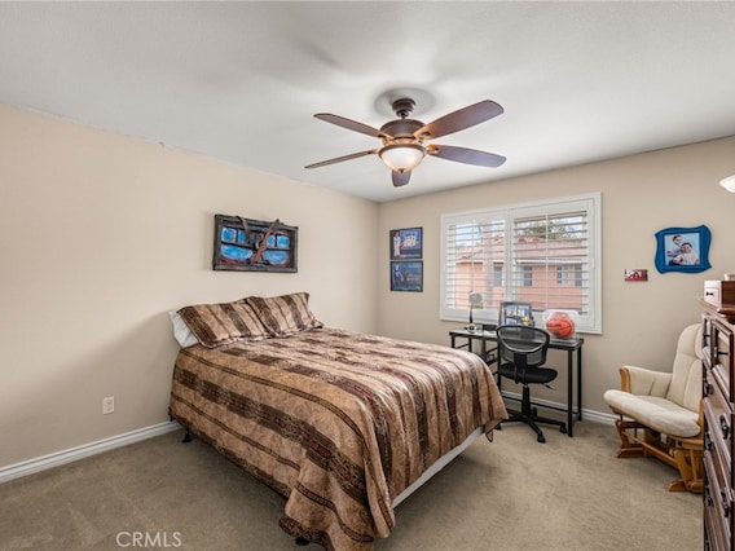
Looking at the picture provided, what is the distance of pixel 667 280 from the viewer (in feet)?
10.2

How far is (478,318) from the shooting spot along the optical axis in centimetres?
420

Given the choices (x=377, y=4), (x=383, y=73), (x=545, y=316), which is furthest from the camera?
(x=545, y=316)

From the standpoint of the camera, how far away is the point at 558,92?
86.9 inches

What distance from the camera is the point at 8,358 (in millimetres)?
2242

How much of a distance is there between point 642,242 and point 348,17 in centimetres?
311

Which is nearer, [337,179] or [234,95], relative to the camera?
[234,95]

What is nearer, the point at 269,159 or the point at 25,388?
the point at 25,388

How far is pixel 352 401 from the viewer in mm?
1710

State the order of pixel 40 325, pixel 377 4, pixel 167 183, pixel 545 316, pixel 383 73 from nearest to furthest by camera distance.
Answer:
1. pixel 377 4
2. pixel 383 73
3. pixel 40 325
4. pixel 167 183
5. pixel 545 316

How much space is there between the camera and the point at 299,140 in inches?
115

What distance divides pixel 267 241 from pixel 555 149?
285cm

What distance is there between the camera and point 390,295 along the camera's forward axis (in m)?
5.05

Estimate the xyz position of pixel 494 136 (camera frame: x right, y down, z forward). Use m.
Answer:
(0.99, -1.09, 2.83)

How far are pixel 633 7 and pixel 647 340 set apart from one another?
8.90 ft

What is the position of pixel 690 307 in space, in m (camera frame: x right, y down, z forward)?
(2.64, 0.26, 3.04)

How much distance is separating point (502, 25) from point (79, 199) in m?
2.95

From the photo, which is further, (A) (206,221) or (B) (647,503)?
(A) (206,221)

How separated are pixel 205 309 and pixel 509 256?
3152 mm

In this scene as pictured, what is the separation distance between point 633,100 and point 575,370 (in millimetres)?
2438

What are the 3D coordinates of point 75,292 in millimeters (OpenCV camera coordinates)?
(-2154, 129, 2518)

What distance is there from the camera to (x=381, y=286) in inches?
204

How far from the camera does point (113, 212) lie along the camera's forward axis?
106 inches
